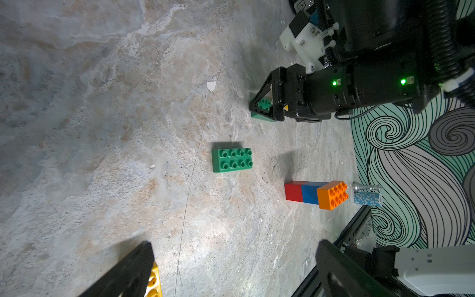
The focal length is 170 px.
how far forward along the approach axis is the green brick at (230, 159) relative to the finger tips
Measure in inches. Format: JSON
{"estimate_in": 6.2}
